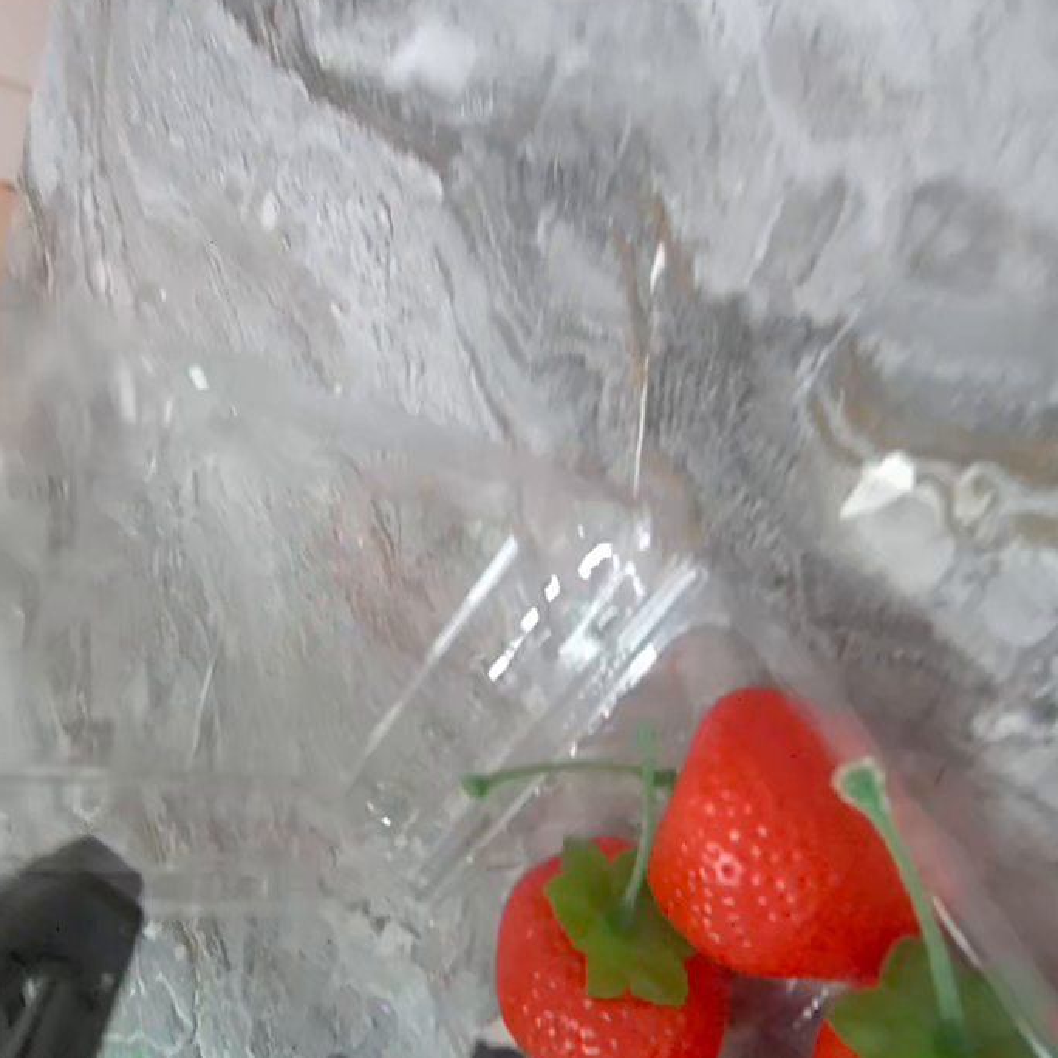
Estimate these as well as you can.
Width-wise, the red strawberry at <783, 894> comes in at 3.2 centimeters.
